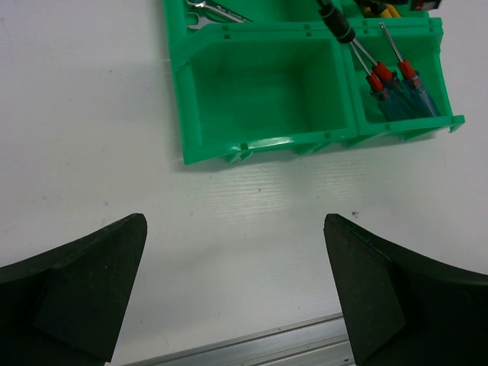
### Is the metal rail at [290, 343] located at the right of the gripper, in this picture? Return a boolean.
True

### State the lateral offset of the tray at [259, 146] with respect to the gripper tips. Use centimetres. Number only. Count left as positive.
-1.9

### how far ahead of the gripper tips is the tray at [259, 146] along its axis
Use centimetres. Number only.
12.8

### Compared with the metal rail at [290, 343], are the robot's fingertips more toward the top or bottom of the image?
Top

